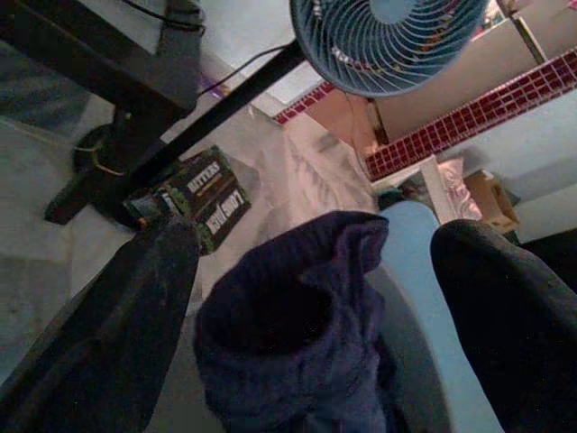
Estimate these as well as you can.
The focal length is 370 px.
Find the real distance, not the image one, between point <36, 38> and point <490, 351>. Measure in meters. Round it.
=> About 0.53 meters
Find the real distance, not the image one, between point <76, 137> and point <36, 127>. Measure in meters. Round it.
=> About 0.08 meters
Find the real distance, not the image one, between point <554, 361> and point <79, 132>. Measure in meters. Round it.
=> About 1.02 meters
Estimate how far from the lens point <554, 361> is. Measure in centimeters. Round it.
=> About 6 centimeters
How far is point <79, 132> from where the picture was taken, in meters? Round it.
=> About 0.88 meters
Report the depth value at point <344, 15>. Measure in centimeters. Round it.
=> About 52 centimeters
